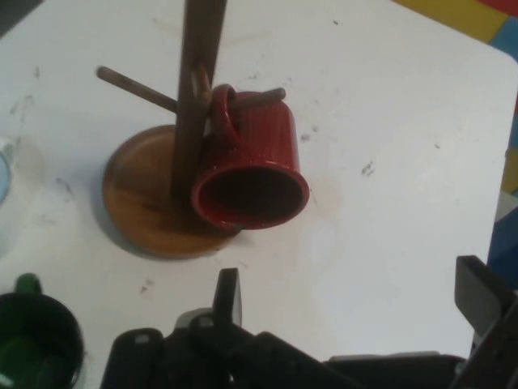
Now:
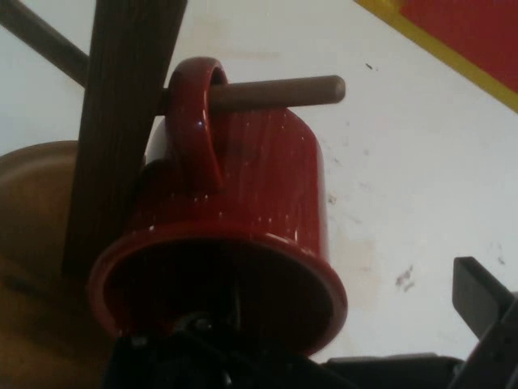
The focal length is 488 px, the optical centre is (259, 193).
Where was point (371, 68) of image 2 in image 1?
[336, 23]
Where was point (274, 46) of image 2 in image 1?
[264, 24]
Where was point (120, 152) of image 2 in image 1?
[193, 135]
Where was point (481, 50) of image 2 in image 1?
out of view
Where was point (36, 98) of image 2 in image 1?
[125, 102]
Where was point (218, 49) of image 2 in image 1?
[225, 38]
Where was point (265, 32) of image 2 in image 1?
[256, 15]
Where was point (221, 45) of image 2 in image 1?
[227, 34]
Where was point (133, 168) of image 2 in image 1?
[200, 141]
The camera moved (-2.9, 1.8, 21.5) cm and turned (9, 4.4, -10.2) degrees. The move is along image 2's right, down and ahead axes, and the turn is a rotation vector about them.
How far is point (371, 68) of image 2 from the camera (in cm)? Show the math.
Match in image 1: (336, 23)
Lens distortion: small
With the camera's turn undone = (336, 23) rotated by (-9, -4.4, 10.2) degrees = (317, 118)
Parallax in x = 317 - 371 = -54 px
Pixels from centre = 317 - 259 = 58 px
Depth = (focal length × move right - pixels from centre × move ahead) / parallax = (488 × (-2.9) - 58 × 21.5) / (-54) = (-1415.2 - 1247) / (-54) = -2662.2 / (-54) = 49.3 cm
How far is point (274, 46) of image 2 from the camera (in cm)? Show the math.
Match in image 1: (264, 24)
Lens distortion: small
With the camera's turn undone = (264, 24) rotated by (-9, -4.4, 10.2) degrees = (249, 106)
Parallax in y = 106 - 46 = 60 px
Pixels from centre = 106 - 193 = -87 px
Depth = (focal length × move down - pixels from centre × move ahead) / parallax = (488 × 1.8 - (-87) × 21.5) / 60 = (878.4 - (-1870.5)) / 60 = 2748.9 / 60 = 45.8 cm
